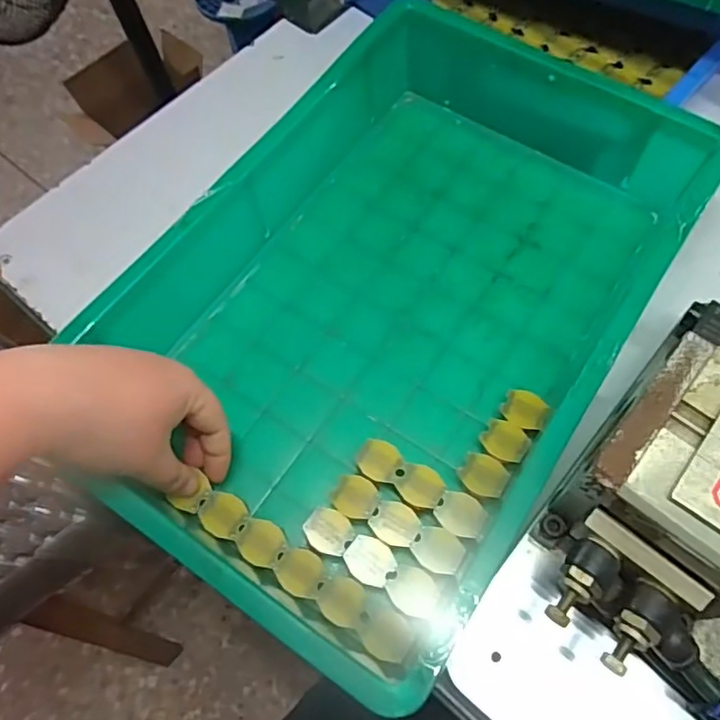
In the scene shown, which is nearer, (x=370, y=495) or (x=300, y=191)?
(x=370, y=495)

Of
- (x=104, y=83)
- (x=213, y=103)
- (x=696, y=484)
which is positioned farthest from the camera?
(x=104, y=83)

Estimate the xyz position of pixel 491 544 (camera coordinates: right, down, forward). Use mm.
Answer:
(69, 97, 301)

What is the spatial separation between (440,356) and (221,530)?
19.2 centimetres

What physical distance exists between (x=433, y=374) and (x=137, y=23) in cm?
86.5

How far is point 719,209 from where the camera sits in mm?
483

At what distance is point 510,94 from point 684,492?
0.363 metres

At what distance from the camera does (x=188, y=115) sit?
0.547 meters

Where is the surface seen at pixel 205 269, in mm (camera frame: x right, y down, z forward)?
(-112, -65, 431)

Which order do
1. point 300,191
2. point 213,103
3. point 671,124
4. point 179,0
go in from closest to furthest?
1. point 671,124
2. point 300,191
3. point 213,103
4. point 179,0

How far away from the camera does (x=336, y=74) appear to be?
445 millimetres

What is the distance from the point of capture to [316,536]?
35.9cm

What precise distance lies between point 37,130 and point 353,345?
1.482m

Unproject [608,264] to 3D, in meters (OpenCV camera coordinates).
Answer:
(0.192, -0.074, 0.444)

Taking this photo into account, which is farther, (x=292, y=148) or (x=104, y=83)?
(x=104, y=83)

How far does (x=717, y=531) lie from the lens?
0.233 meters

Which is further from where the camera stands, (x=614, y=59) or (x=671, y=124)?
(x=614, y=59)

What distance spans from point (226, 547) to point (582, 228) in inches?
14.13

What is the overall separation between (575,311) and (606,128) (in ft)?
0.485

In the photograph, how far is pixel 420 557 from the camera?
0.349 metres

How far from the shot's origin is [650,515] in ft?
0.801

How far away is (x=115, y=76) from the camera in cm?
139.0

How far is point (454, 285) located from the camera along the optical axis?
45.2 centimetres
